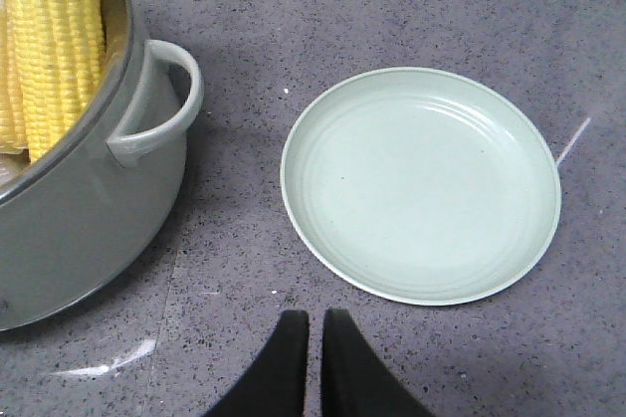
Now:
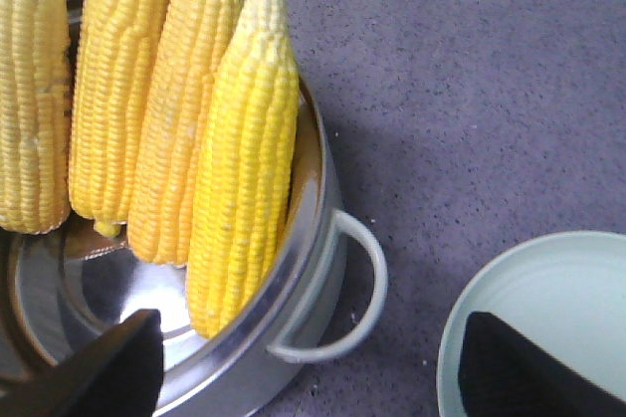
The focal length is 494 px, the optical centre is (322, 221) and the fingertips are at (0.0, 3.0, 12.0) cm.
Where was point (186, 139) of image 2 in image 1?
out of view
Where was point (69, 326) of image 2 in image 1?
out of view
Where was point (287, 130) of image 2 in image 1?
out of view
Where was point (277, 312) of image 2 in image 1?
[106, 97]
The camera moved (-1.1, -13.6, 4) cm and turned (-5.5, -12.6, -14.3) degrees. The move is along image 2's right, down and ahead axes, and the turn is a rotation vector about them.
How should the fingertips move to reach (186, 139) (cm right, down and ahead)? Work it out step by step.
Same point in image 1: out of view, so can't triangulate
Estimated depth ≈ 25.0 cm
Right of the camera = (x − centre x) × depth ÷ focal length = (186 − 322) × 25.0 ÷ 494 = -6.9 cm
Down from the camera = (y − centre y) × depth ÷ focal length = (139 − 221) × 25.0 ÷ 494 = -4.1 cm
Offset = (right, down, depth) − fingertips = (-6.9, -4.1, 25.0) − (0.0, 3.0, 12.0) = (-6.9, -7.1, 13.0) cm
Is that point where the fingertips would close? no
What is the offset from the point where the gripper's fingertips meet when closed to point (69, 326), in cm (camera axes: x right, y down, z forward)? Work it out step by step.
Same point in image 1: out of view, so can't triangulate
Estimated depth ≈ 31.1 cm
Right of the camera = (x − centre x) × depth ÷ focal length = (69 − 322) × 31.1 ÷ 494 = -15.9 cm
Down from the camera = (y − centre y) × depth ÷ focal length = (326 − 221) × 31.1 ÷ 494 = 6.6 cm
Offset = (right, down, depth) − fingertips = (-15.9, 6.6, 31.1) − (0.0, 3.0, 12.0) = (-15.9, 3.6, 19.1) cm
Is that point where the fingertips would close? no
